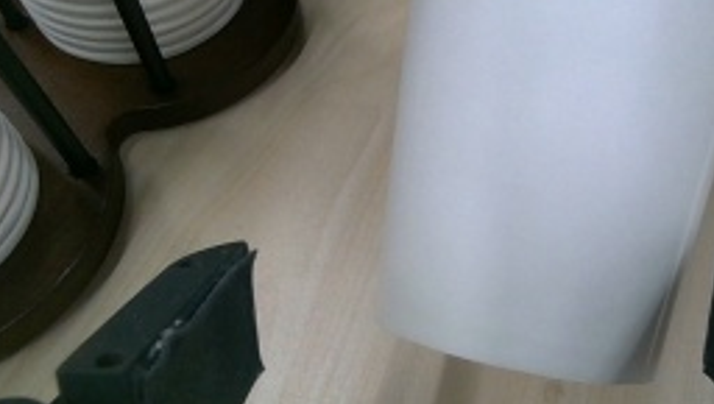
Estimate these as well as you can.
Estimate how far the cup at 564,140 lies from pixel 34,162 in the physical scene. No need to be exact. 16 centimetres
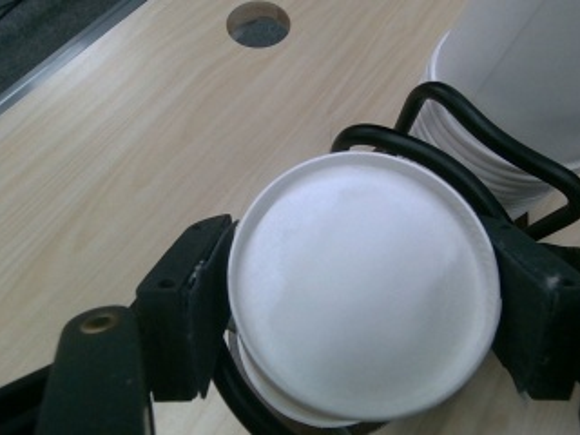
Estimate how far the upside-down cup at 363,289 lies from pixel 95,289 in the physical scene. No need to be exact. 20 centimetres
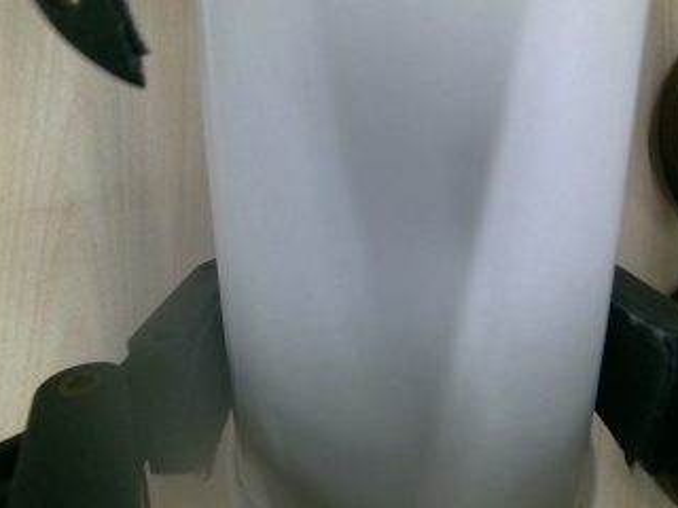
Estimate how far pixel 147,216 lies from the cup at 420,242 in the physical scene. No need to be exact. 14 centimetres
